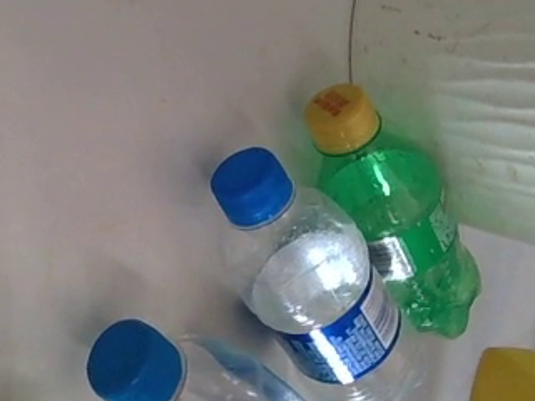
> Set the gripper width for the yellow cap at pixel (340,114): how wide is it? I need it in centimeters.
Around 2.9 centimetres across.
